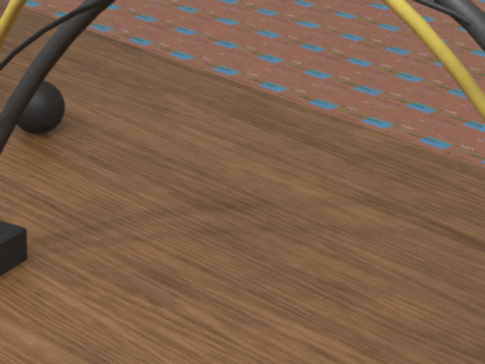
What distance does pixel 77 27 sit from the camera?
837 millimetres

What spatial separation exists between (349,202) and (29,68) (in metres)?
0.33

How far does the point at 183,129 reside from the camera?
3.991 feet

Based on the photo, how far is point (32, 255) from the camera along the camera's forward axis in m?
0.95

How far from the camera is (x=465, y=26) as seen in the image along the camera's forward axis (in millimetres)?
659

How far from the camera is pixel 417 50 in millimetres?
4144

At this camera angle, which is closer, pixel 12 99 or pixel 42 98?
pixel 12 99

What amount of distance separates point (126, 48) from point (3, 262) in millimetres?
580

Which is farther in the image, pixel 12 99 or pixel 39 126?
pixel 39 126

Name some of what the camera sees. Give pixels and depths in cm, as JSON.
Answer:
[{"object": "ball", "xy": [43, 110], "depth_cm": 116.0}]

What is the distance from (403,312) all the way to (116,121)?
436mm

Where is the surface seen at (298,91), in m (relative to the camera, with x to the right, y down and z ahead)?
(0.165, -0.265, 3.708)

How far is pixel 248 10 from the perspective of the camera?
178.15 inches

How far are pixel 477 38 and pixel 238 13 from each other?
3.86m

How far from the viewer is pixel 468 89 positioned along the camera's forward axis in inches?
25.98

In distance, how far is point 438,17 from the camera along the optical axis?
453.2cm

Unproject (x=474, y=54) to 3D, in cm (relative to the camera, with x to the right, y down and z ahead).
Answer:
(75.2, -41.2, 412.1)

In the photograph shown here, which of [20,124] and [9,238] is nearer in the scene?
[9,238]
